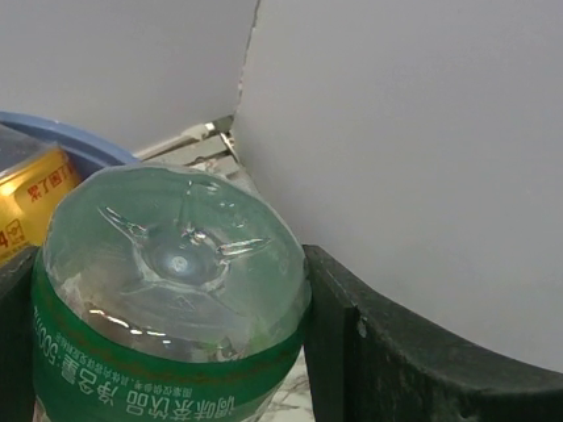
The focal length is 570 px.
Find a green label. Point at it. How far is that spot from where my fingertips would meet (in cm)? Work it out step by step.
Where the fingertips would meet: at (172, 257), depth ≈ 14.9 cm
Green label: at (138, 406), depth ≈ 11.2 cm
Ahead = object depth - fingertip depth = 11.2 - 14.9 = -3.7 cm
Right of the fingertips ≈ -0.5 cm
Down from the fingertips ≈ 2.5 cm
Total distance = √(ahead² + right² + down²) = √((-3.7)² + (-0.5)² + 2.5²) = 4.5 cm
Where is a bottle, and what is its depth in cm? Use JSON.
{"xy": [7, 172], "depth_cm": 23.1}
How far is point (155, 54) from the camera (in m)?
0.50
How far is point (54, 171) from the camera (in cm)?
24.0
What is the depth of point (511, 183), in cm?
33.2
